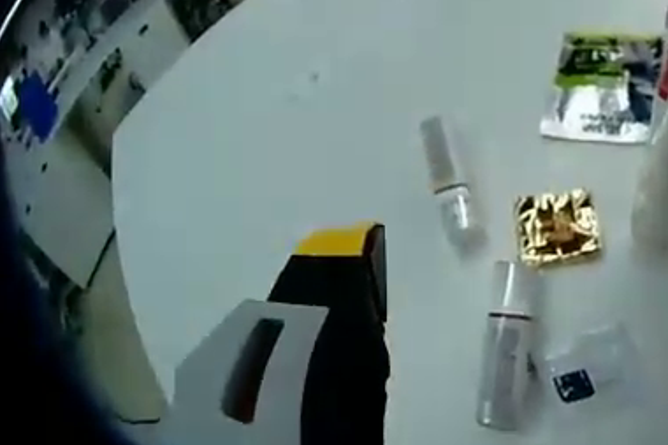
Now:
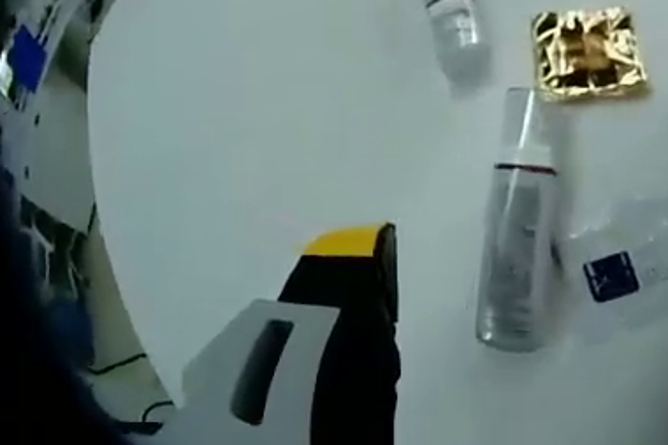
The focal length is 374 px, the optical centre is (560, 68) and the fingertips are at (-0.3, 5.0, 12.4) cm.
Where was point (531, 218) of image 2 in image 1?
[514, 348]
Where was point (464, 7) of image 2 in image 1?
[461, 198]
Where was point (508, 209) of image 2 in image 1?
[498, 343]
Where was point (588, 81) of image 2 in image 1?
[557, 250]
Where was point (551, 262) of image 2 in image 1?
[528, 376]
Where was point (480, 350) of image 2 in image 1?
[480, 431]
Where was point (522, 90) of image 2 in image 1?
[505, 263]
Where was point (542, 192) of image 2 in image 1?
[521, 332]
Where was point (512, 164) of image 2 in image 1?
[500, 313]
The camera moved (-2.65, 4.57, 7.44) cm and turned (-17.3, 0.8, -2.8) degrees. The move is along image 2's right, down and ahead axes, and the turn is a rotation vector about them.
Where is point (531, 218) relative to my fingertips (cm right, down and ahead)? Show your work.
Match in image 1: (514, 348)
Lens distortion: too large to triangulate
Depth ≈ 14.8 cm
Right of the camera ≈ -1.2 cm
Down from the camera ≈ 6.3 cm
Offset = (right, down, depth) - fingertips = (-1.2, 6.3, 14.8) - (-0.3, 5.0, 12.4) = (-0.9, 1.3, 2.4) cm
Between the fingers? no
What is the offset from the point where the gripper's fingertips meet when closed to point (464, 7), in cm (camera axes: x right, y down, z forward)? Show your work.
Match in image 1: (461, 198)
Lens distortion: too large to triangulate
Depth ≈ 21.0 cm
Right of the camera = (x - centre x) · depth / focal length = (464 - 560) · 21.0 / 374 = -5.4 cm
Down from the camera = (y - centre y) · depth / focal length = (7 - 68) · 21.0 / 374 = -3.4 cm
Offset = (right, down, depth) - fingertips = (-5.4, -3.4, 21.0) - (-0.3, 5.0, 12.4) = (-5.1, -8.4, 8.6) cm
Between the fingers? no
